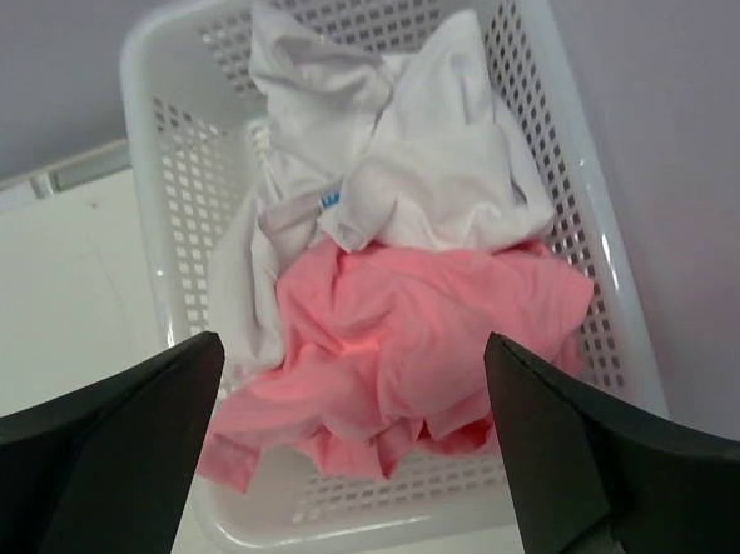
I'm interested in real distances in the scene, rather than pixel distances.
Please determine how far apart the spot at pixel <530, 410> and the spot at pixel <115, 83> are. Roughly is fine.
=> 15 inches
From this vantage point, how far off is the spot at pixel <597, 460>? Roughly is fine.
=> 3 inches
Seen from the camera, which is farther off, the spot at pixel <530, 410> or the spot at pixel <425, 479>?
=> the spot at pixel <425, 479>
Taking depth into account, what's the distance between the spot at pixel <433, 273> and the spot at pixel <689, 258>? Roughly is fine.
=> 8 inches
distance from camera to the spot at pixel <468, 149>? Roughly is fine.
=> 11 inches
